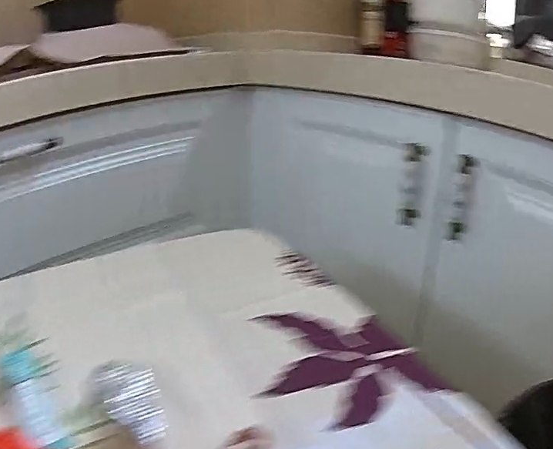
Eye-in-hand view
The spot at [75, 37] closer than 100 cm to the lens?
yes
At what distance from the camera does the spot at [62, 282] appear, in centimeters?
38.0
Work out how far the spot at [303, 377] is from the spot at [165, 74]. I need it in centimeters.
59.2
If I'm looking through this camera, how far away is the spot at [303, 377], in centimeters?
26.2
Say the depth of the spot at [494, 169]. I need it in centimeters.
55.3
